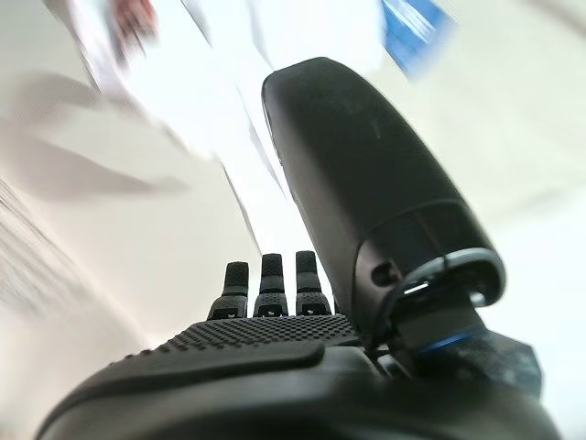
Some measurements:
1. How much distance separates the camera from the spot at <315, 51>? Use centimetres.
35.7
